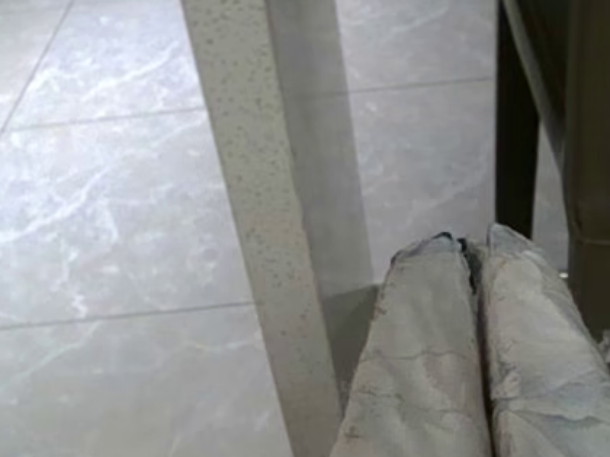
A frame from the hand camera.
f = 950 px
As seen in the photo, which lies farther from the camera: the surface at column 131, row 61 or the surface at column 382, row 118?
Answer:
the surface at column 131, row 61
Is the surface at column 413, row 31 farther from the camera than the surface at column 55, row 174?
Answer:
yes
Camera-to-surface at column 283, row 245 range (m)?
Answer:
0.56m
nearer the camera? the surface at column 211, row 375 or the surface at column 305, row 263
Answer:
the surface at column 305, row 263
